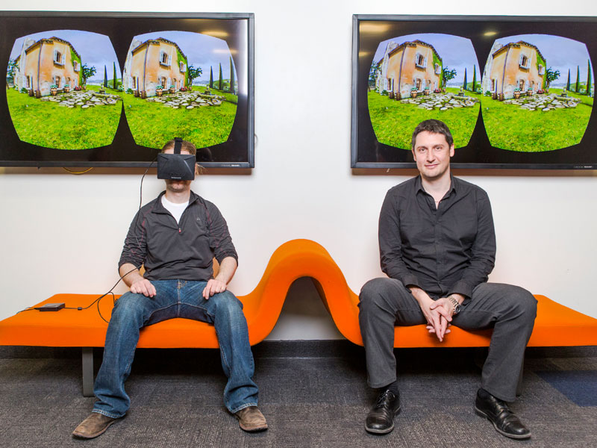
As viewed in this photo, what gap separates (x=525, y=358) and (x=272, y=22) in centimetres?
233

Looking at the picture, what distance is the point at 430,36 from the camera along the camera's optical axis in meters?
2.49

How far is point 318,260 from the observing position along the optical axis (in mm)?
2012

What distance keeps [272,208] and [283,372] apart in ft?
2.89

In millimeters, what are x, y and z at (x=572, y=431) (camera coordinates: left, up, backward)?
(-1083, -821, -1843)

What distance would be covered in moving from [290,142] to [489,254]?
1.18 m

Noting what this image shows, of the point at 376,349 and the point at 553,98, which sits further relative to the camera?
the point at 553,98

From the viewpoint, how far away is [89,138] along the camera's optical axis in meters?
2.49

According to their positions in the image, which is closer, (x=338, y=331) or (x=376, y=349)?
(x=376, y=349)

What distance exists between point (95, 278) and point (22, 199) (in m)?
0.59

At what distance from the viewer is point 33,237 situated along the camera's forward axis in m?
2.61

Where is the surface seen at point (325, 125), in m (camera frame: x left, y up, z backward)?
(-0.15, 0.55, -2.58)

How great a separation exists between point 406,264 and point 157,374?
137 centimetres

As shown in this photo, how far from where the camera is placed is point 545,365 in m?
2.55

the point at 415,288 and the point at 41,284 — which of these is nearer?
the point at 415,288

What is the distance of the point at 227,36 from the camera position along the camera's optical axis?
2.45 metres

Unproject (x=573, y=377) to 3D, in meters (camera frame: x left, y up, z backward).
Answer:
(-1.41, -0.79, -2.39)

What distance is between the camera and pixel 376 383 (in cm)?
190

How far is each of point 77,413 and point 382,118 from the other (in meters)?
2.02

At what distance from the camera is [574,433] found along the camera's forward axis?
6.01 feet

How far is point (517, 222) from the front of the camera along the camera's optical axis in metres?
2.66
